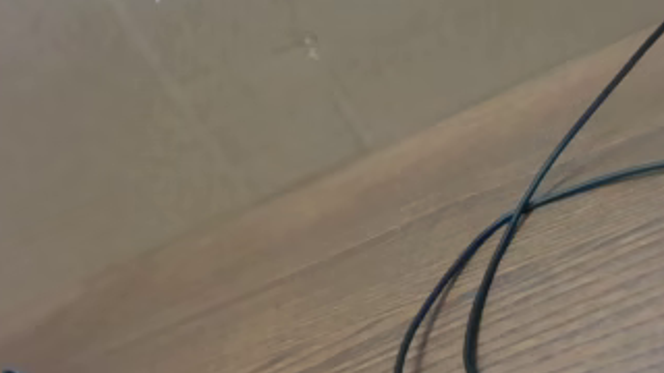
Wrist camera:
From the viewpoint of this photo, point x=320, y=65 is 634 mm away.
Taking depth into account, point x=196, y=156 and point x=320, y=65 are 169 mm apart.
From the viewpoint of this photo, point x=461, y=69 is 612 mm away.
